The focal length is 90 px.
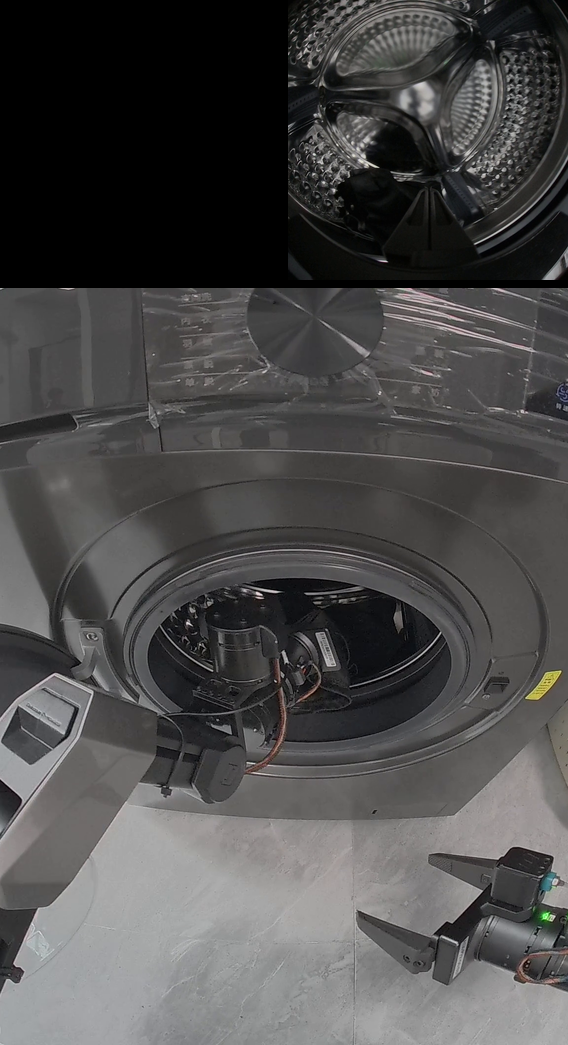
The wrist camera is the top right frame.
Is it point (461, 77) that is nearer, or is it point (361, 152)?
point (461, 77)

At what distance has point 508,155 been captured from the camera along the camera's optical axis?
7.75 inches

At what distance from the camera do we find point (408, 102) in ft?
0.594

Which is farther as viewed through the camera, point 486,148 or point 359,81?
point 486,148

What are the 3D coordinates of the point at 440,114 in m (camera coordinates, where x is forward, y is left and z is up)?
(0.207, -0.029, 0.057)

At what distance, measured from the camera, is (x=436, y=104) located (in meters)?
0.193

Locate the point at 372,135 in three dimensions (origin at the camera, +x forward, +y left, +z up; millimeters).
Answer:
(214, 138, 10)

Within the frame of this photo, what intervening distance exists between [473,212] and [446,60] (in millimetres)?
317

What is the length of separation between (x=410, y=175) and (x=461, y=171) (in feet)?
0.561

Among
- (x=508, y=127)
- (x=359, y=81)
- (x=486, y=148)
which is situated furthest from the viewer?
(x=486, y=148)

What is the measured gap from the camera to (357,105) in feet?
0.581

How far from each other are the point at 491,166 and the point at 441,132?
6.68 inches

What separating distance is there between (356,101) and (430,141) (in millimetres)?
202

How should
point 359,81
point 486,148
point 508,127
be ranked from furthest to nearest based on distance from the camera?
1. point 486,148
2. point 508,127
3. point 359,81

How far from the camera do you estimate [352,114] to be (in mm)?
184

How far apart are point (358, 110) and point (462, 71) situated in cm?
24.8

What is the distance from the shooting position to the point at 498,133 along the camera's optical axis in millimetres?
235

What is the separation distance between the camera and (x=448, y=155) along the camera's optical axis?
0.277m

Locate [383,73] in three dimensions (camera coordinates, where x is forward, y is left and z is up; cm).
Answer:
(14.9, 8.5, 12.9)

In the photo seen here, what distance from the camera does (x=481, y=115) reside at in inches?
10.67

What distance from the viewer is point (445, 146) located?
0.259 meters

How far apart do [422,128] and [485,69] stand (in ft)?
0.786
